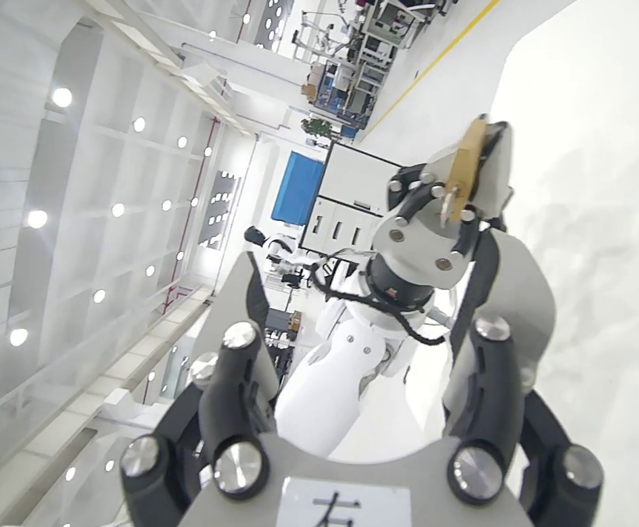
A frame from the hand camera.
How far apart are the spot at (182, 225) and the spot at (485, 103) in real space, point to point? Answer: They're about 5.8 m apart.
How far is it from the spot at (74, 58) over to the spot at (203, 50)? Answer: Somewhere around 1.9 m.
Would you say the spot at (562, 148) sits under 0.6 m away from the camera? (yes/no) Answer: Yes.
